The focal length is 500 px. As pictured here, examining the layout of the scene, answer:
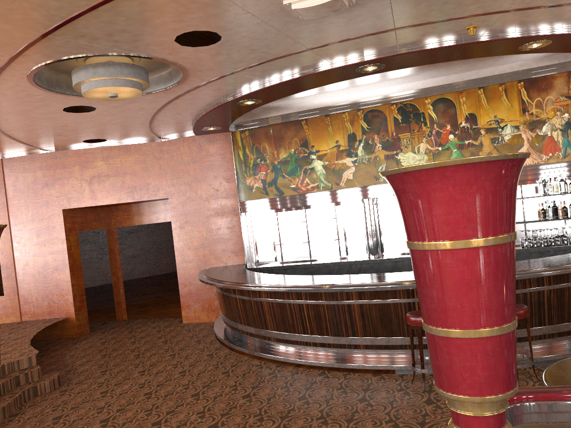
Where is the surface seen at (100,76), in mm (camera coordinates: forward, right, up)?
(5147, -1887, 1406)

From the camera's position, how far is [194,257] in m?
9.60

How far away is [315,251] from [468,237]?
806 cm

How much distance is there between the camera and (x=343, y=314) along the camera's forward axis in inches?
234

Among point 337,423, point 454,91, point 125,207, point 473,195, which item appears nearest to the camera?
point 473,195

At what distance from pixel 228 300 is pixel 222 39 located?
4.09 metres

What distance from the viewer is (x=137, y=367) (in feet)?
23.1

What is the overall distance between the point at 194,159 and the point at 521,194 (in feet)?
18.8

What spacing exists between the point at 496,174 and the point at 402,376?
476 centimetres

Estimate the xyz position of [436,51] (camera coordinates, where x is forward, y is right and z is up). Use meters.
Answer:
(5.67, 1.69, 1.83)

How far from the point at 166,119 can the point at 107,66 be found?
112 inches

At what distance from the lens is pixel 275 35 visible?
188 inches

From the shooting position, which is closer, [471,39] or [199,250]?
[471,39]

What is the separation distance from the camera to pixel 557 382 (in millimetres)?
2460

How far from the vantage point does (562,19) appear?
17.3 ft

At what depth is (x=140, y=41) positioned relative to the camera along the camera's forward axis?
4525 mm

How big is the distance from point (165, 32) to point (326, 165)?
491 cm

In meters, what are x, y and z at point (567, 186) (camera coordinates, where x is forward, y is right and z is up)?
(7.79, 4.36, 0.42)

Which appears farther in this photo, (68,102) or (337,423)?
(68,102)

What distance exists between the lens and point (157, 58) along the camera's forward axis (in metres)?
5.02

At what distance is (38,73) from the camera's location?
543 centimetres

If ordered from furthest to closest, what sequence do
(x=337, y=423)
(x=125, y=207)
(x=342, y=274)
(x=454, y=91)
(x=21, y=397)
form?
1. (x=125, y=207)
2. (x=342, y=274)
3. (x=454, y=91)
4. (x=21, y=397)
5. (x=337, y=423)

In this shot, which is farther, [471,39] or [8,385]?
[8,385]
